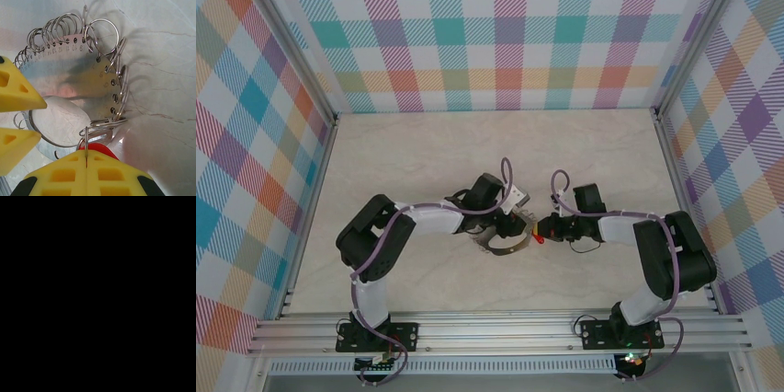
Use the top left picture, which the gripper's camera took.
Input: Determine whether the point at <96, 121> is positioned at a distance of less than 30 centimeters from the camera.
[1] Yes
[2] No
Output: 1
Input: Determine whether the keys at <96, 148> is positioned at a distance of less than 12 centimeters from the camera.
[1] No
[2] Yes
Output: 2
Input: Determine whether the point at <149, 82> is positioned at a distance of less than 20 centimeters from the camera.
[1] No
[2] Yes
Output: 2
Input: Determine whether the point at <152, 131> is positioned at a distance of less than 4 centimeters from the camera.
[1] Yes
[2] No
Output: 2
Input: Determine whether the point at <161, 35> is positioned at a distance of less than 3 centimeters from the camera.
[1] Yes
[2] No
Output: 2
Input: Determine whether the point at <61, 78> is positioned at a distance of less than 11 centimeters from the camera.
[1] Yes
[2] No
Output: 2
